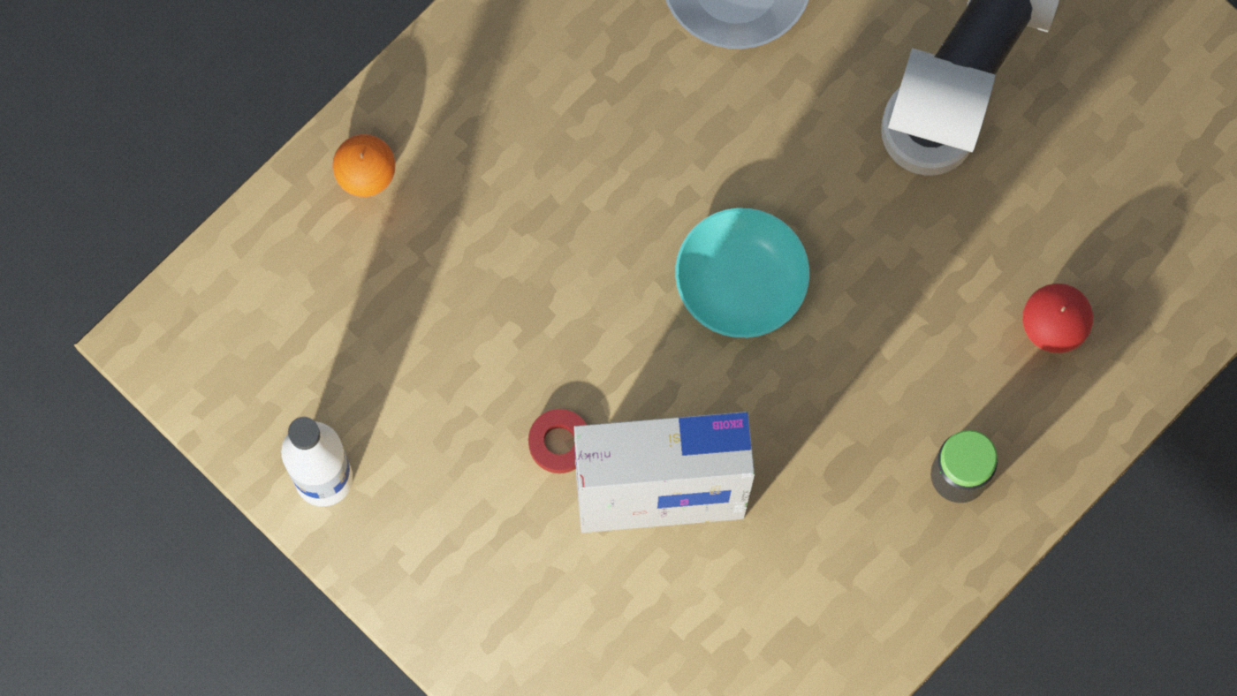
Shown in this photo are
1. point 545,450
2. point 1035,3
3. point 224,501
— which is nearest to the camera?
point 1035,3

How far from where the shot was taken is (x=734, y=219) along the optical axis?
3.332m

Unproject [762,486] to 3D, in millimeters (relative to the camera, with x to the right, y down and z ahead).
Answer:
(149, 143, 3287)

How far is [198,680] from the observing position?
3.909 metres

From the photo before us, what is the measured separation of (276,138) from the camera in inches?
160.26

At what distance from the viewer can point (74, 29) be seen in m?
4.103

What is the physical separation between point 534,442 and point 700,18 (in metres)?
0.495

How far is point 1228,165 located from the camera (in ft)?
11.054

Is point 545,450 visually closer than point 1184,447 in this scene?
Yes

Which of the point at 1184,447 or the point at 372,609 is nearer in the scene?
the point at 372,609

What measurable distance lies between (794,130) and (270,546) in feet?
3.178

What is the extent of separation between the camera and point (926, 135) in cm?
300.8

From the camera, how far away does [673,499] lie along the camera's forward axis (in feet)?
10.290

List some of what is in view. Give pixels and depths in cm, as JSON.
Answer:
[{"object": "jar", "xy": [964, 466], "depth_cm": 319.3}]

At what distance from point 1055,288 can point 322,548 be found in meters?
0.800

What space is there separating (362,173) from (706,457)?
519mm

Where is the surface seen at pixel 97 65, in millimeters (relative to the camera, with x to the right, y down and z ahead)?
(-670, -363, 4092)

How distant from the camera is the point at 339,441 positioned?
10.342 feet
